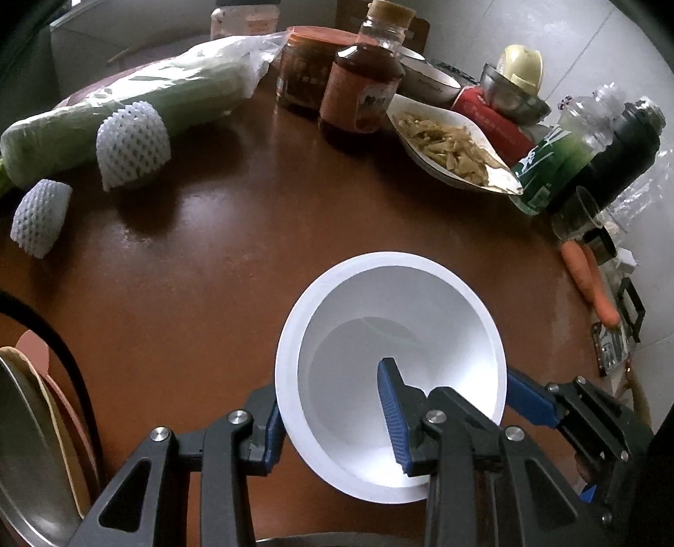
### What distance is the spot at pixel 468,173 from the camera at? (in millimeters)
252 millimeters.

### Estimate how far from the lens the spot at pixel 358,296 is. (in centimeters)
13.3 centimeters.

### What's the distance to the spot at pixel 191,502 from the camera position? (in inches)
3.5 inches.

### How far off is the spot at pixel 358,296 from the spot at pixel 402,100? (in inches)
11.1 inches.

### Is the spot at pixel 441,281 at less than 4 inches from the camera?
No.

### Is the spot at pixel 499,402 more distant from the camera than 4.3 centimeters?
Yes.

